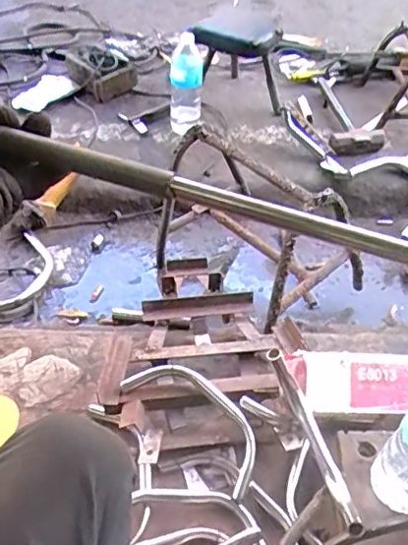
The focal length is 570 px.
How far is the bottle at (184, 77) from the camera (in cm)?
146.1
